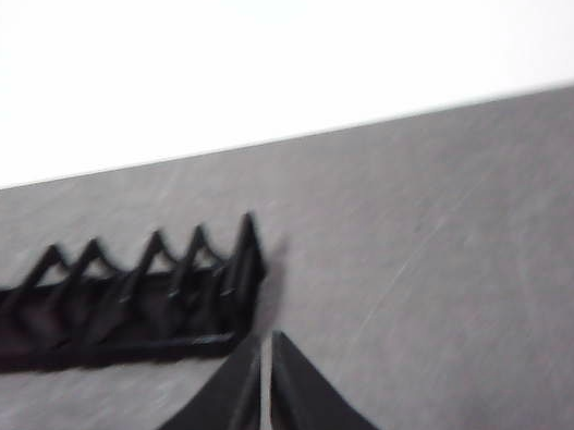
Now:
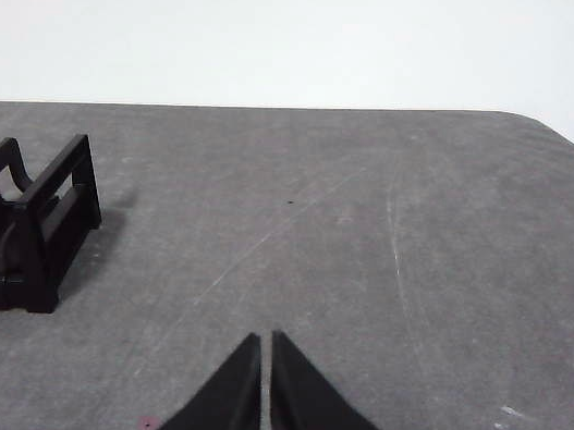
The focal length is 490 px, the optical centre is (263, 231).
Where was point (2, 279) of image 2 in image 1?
[217, 337]
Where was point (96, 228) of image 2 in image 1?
[263, 279]
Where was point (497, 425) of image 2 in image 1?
out of view
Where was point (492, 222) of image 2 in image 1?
out of view
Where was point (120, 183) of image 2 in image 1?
[271, 231]
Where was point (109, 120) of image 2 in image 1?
[247, 163]
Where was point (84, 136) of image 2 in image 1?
[248, 215]
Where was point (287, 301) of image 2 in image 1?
[430, 330]
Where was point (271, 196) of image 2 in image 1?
[400, 224]
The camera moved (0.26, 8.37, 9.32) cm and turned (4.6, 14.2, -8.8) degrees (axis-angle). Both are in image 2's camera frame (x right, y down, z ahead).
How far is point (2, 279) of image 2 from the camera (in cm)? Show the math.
In image 1: (217, 337)
Lens distortion: small
Corrected for the turn = (217, 337) rotated by (-4.6, -14.2, 8.8) degrees = (66, 368)
Disparity in y = 368 - 279 = 89 px
Pixels from centre = 368 - 231 = 137 px
Depth = (focal length * move down - pixels from centre * move ahead) / disparity = (490 * 8.37 - 137 * 9.32) / 89 = (4101.3 - 1276.84) / 89 = 2824.46 / 89 = 31.7 cm
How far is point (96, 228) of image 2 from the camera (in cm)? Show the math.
In image 1: (263, 279)
Lens distortion: small
Corrected for the turn = (263, 279) rotated by (-4.6, -14.2, 8.8) degrees = (128, 311)
Disparity in y = 311 - 228 = 83 px
Pixels from centre = 311 - 231 = 80 px
Depth = (focal length * move down - pixels from centre * move ahead) / disparity = (490 * 8.37 - 80 * 9.32) / 83 = (4101.3 - 745.6) / 83 = 3355.7 / 83 = 40.4 cm
